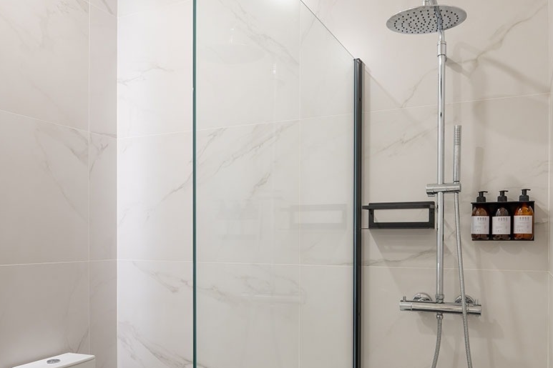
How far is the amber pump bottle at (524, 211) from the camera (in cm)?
143.2
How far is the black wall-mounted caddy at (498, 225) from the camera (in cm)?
147.8
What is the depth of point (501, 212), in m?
1.453
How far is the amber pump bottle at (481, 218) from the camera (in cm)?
148.1
